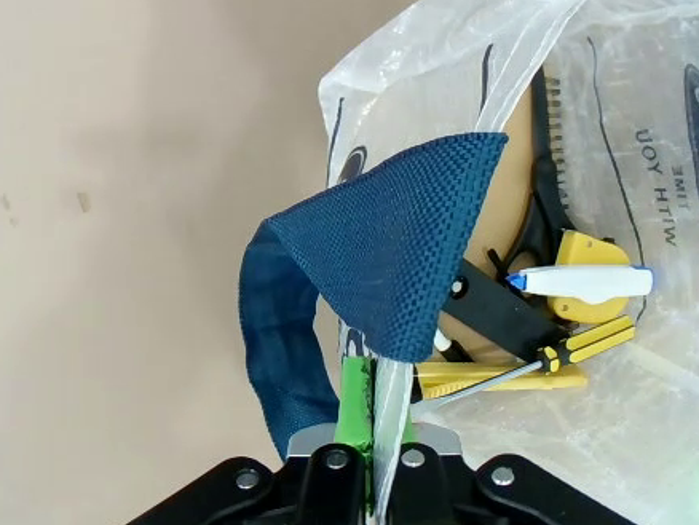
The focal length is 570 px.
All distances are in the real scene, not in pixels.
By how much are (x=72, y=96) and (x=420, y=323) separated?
33.6 cm

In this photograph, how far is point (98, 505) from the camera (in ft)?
1.21

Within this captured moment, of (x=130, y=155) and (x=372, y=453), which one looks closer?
(x=372, y=453)

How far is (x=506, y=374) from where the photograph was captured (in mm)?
244

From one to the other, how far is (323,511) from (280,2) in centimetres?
34.6

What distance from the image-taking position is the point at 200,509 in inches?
3.86

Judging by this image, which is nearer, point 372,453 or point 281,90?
point 372,453

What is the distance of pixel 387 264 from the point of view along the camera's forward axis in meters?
0.11

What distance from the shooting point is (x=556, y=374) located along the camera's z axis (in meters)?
0.25

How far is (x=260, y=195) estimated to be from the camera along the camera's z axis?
37.0 cm

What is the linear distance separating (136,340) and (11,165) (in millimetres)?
148

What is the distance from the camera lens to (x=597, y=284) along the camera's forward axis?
23.8 cm

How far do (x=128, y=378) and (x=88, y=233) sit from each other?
0.329ft

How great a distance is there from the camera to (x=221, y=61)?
358mm

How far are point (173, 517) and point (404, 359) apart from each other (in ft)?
0.17

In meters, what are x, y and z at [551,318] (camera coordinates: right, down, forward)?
(0.090, 0.025, 0.246)

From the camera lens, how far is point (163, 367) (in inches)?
14.56

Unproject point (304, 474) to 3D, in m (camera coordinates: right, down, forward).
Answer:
(-0.009, 0.041, 0.107)

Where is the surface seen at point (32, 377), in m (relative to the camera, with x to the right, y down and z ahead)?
(-0.222, 0.077, 0.356)

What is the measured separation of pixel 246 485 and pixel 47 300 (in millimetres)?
310
